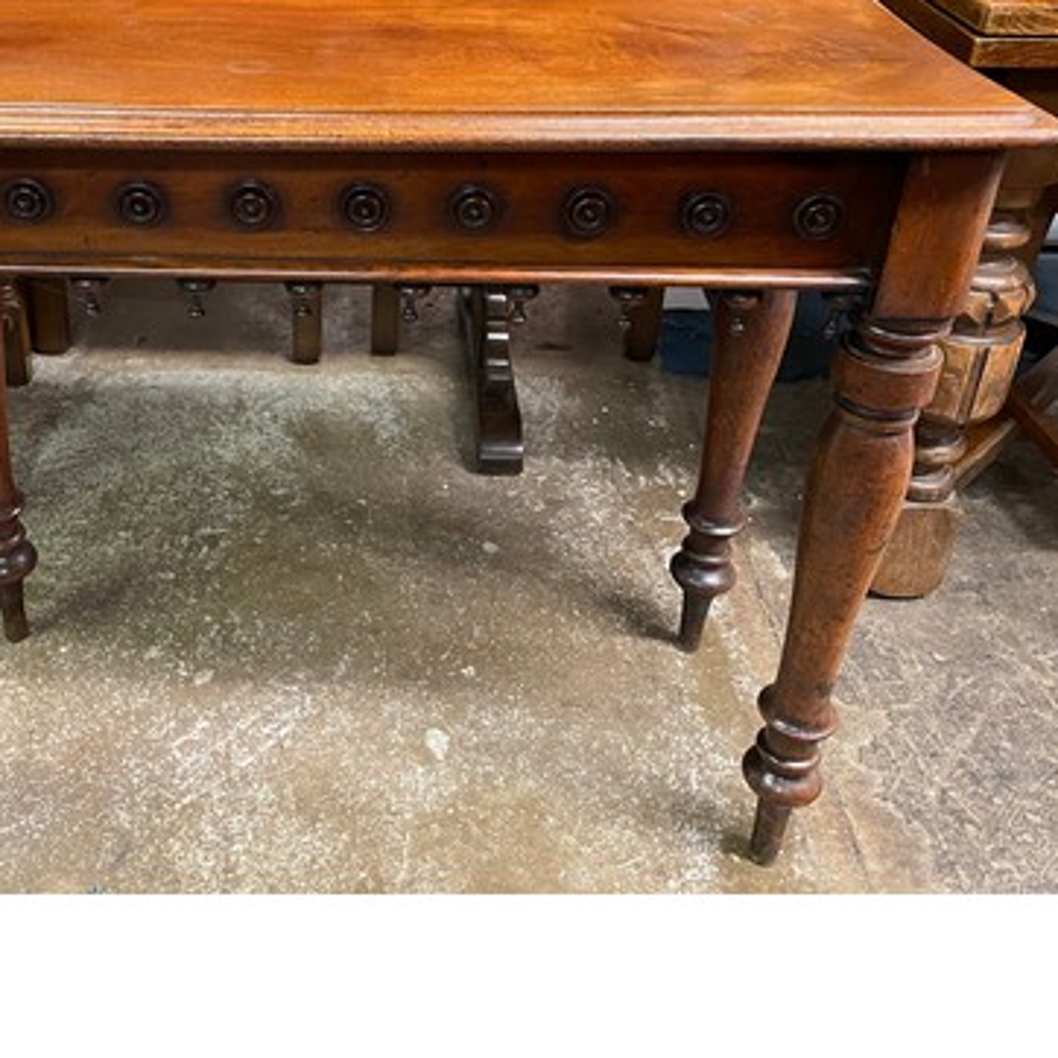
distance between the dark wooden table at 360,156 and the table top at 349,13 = 0.22 m
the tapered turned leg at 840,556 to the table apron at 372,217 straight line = 0.50 m
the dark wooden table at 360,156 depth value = 1.48 m
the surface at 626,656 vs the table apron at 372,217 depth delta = 0.56 m
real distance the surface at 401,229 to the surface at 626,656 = 0.75 m
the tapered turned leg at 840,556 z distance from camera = 1.63 m
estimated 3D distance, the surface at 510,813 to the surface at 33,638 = 0.56 m
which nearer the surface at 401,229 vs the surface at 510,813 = The surface at 401,229
